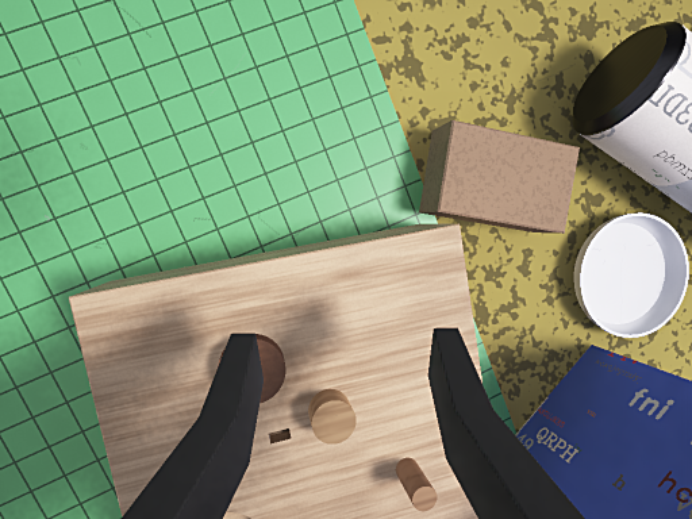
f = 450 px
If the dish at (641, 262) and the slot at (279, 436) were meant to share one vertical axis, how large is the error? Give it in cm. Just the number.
18

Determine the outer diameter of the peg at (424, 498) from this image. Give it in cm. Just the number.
1

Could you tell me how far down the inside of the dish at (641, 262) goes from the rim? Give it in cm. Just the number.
1

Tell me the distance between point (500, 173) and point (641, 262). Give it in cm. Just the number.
10

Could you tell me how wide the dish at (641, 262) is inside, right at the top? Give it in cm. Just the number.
6

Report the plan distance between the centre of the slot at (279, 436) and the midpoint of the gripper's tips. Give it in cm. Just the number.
4

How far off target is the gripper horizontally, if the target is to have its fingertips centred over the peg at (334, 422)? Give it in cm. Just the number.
3

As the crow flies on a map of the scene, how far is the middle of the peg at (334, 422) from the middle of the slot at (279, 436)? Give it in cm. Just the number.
2

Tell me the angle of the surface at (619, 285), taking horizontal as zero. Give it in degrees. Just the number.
0

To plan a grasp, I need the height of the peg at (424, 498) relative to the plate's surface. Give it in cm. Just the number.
2

